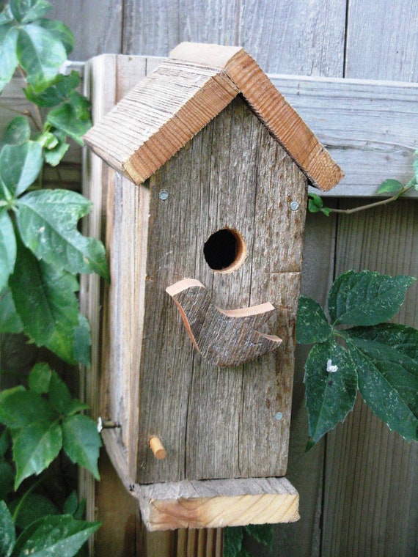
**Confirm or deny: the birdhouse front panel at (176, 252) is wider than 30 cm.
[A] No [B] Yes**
[A] No

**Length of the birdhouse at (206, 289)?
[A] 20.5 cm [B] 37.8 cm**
[B] 37.8 cm

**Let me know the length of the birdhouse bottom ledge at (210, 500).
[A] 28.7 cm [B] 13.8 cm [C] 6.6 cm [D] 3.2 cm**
[B] 13.8 cm

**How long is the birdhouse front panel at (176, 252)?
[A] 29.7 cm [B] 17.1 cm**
[A] 29.7 cm

